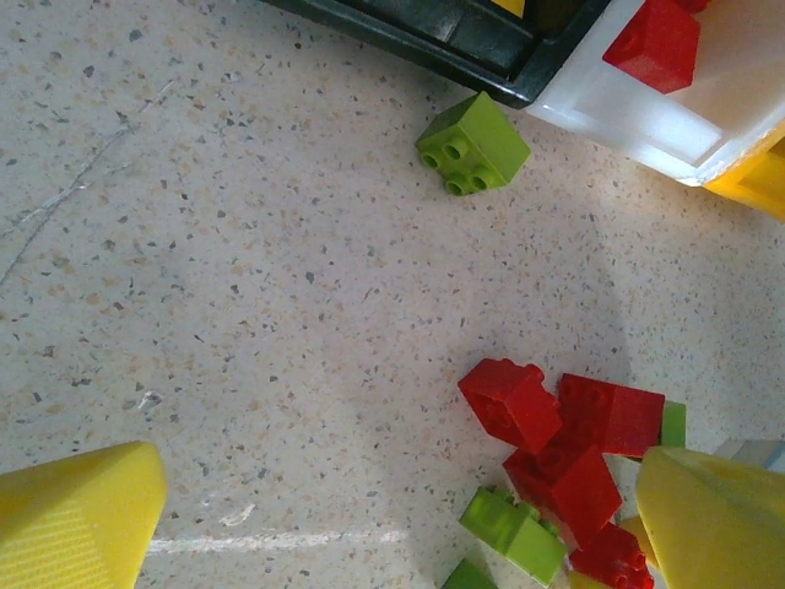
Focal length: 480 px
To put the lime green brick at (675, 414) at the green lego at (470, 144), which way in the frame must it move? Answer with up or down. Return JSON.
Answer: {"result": "up"}
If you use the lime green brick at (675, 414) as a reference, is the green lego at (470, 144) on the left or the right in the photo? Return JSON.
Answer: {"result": "left"}
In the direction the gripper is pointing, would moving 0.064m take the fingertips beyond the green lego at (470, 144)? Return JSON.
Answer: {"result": false}
